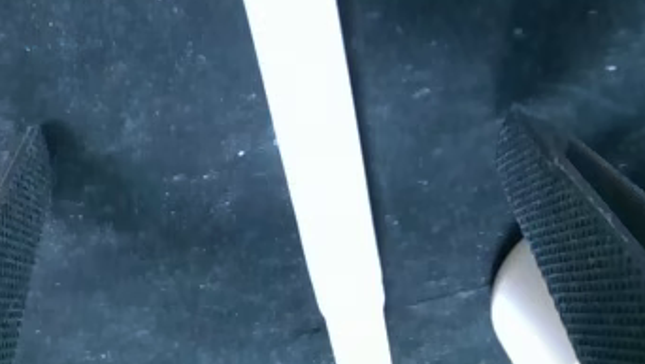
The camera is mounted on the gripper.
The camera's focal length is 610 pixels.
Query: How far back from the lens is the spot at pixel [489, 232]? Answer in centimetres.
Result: About 15.9 cm from the camera.
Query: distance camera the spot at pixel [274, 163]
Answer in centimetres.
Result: Depth: 13.5 cm.
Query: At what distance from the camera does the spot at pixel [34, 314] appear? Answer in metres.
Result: The spot at pixel [34, 314] sits about 0.144 m away.
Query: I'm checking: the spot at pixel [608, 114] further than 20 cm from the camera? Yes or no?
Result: No
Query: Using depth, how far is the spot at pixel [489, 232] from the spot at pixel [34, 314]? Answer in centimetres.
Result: Looks like 11.5 cm.
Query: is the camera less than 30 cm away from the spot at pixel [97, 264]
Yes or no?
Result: Yes
